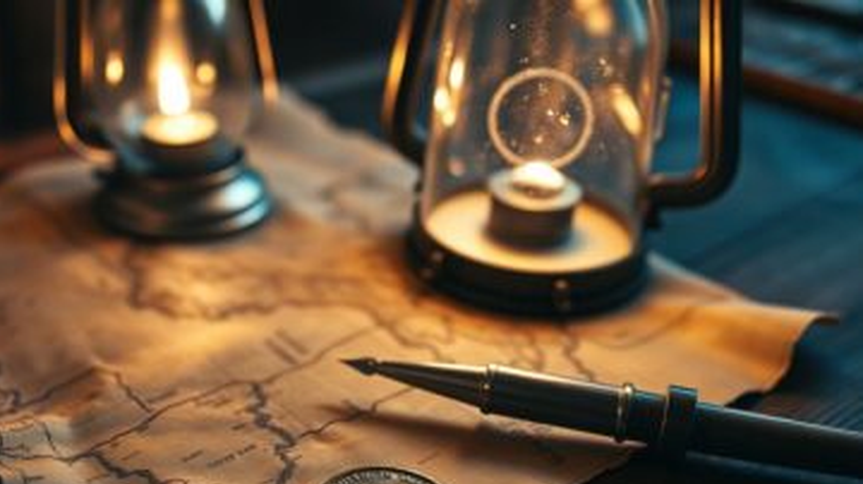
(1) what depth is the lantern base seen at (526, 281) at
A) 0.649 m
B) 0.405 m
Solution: A
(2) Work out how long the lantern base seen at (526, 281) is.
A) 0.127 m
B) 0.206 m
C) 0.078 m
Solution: C
